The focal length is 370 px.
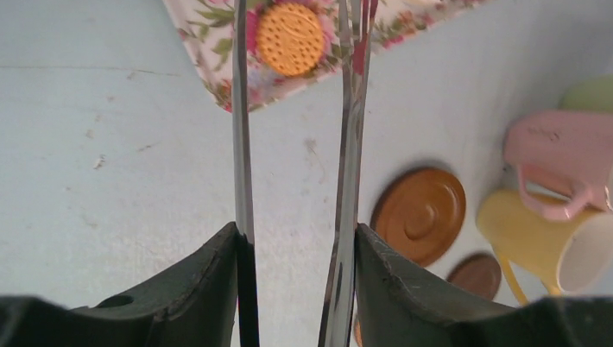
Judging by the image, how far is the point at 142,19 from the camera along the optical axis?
23.2 cm

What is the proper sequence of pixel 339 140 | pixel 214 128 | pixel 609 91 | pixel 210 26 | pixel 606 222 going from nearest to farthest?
1. pixel 210 26
2. pixel 214 128
3. pixel 339 140
4. pixel 606 222
5. pixel 609 91

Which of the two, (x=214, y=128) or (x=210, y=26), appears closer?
(x=210, y=26)

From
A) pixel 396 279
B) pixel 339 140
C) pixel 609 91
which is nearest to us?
pixel 396 279

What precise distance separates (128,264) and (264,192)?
4.53 inches

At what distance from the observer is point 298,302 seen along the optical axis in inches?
13.59

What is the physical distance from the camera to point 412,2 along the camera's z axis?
28.2 centimetres

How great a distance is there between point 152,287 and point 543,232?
35.1cm

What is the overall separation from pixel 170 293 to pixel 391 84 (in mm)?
279

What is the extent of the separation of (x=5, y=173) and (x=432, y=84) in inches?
12.84

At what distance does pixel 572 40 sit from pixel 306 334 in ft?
1.336

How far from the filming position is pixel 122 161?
25.1 cm

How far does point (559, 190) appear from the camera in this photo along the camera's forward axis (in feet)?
1.083

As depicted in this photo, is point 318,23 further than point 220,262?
Yes

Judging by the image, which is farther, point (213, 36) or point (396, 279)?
point (213, 36)

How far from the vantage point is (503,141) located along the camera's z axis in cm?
39.0

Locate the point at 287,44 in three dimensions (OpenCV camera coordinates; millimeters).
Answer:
(-13, -89, 259)

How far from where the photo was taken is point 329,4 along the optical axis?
0.895ft

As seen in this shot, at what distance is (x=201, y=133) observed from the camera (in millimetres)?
266

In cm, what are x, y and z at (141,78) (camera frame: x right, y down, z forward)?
(-10.7, -6.2, 24.1)

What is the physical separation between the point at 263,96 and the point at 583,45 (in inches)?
14.13

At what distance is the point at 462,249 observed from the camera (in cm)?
41.5

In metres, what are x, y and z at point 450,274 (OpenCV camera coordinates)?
(0.164, 0.116, 0.419)
